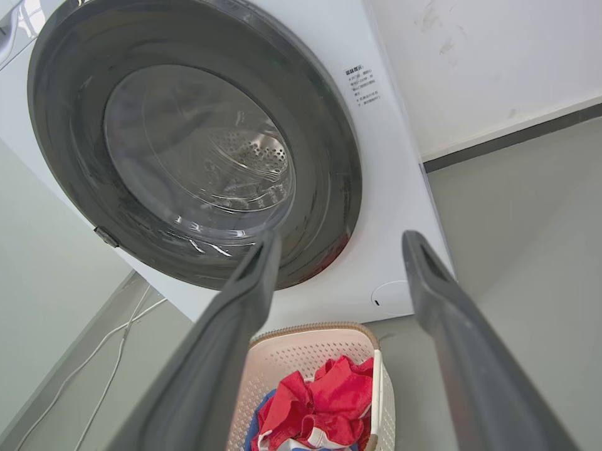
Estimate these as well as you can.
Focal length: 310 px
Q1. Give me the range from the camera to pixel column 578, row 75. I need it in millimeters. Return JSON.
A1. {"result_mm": 789}

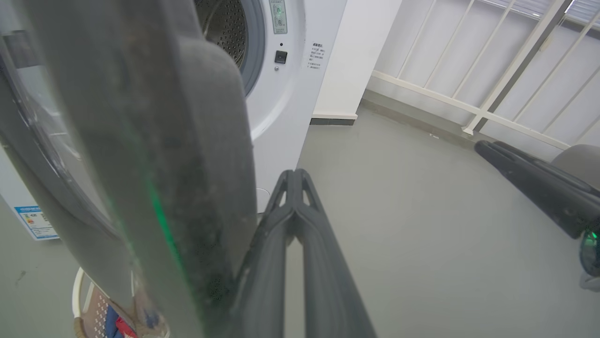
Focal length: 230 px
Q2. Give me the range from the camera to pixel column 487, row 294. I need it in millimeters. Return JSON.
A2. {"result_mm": 696}

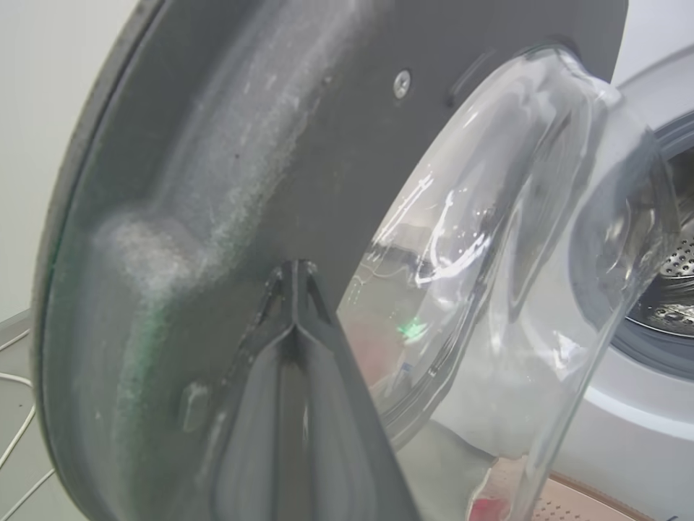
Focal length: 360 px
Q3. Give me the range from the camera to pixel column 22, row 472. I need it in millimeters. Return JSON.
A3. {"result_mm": 497}

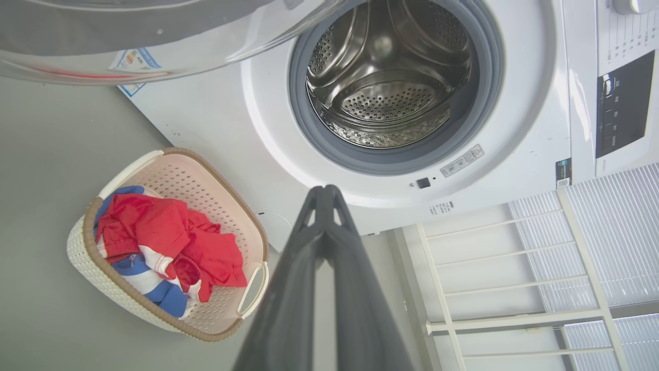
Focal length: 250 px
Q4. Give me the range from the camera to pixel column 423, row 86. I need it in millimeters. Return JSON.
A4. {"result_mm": 788}

